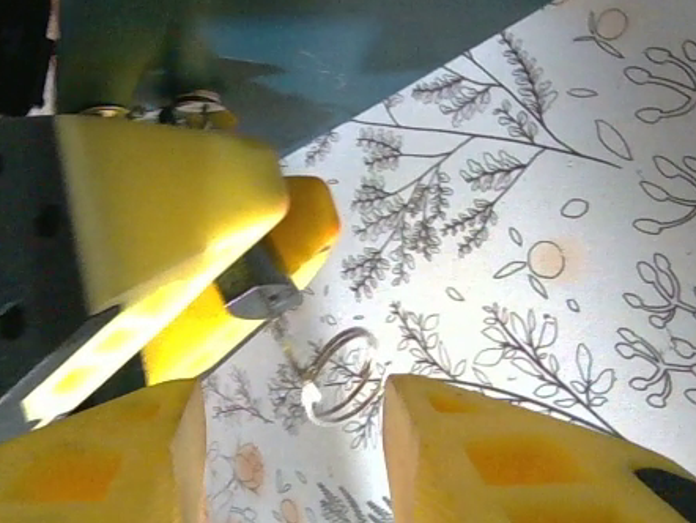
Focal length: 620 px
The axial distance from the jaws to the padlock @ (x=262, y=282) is 3cm.
